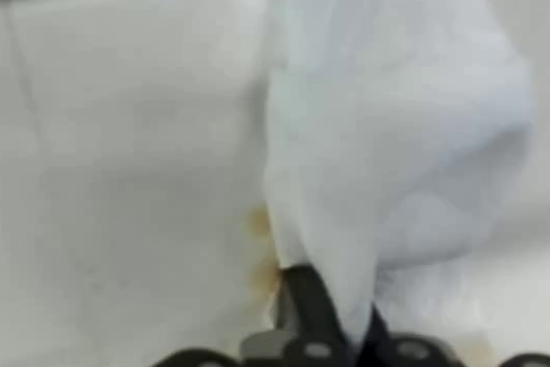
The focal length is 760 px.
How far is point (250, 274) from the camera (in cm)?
16.9
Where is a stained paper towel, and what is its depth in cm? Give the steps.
Location: (402, 81)
Endpoints: (267, 102), (533, 107)
Apparent span = √((533 − 267)² + (107 − 102)²) = 266 px
True span ≈ 5.3 cm
Depth = focal length × true span / apparent span = 760 × 5.3 / 266 = 15.1 cm
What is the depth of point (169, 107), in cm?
14.5
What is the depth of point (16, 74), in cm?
13.6
